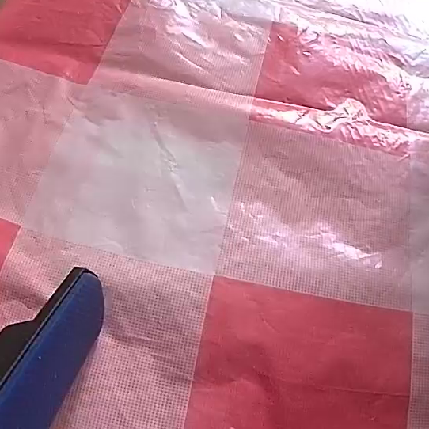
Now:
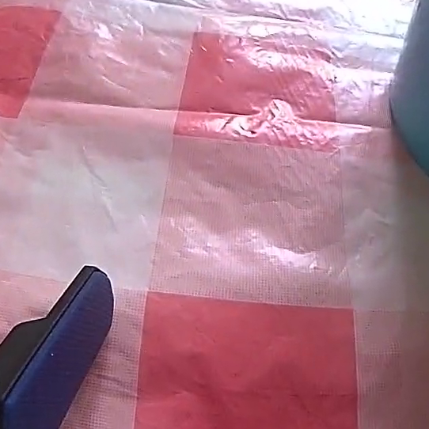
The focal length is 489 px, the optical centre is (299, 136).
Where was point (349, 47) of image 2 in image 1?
[421, 56]
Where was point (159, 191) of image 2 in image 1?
[231, 174]
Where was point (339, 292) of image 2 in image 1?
[401, 294]
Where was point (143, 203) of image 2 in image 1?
[214, 186]
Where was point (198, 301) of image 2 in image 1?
[263, 289]
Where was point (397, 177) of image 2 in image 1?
out of view
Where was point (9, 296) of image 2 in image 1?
[65, 265]
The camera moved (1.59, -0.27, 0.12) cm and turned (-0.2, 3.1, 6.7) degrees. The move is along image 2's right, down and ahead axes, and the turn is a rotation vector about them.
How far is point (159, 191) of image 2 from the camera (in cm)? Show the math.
Match in image 1: (231, 174)
Lens distortion: too large to triangulate
Depth ≈ 14.5 cm
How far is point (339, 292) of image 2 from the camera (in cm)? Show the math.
Match in image 1: (401, 294)
Lens distortion: too large to triangulate
Depth ≈ 13.5 cm
